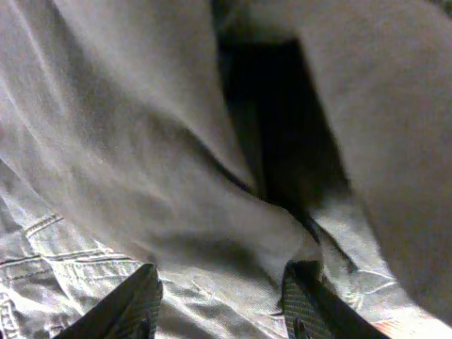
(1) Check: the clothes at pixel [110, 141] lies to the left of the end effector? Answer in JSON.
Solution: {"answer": true}
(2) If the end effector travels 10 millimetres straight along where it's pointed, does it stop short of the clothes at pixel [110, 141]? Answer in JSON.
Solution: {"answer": true}
